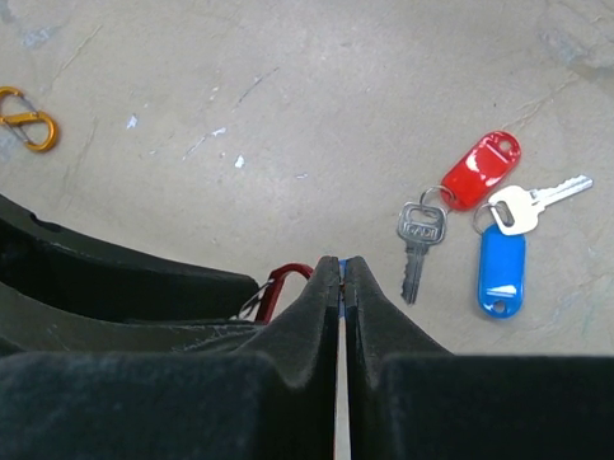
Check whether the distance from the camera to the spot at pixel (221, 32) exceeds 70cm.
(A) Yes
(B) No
B
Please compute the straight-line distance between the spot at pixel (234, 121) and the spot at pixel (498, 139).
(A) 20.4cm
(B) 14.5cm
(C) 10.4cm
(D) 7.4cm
B
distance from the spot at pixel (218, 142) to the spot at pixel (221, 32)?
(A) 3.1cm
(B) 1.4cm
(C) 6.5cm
C
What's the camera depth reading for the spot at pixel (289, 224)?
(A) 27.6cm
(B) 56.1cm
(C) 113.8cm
A
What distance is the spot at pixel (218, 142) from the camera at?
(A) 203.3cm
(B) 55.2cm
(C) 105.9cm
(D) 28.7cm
D
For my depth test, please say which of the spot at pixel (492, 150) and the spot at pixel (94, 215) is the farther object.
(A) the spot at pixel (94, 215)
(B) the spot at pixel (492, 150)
A
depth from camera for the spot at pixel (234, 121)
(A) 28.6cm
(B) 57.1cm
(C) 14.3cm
A
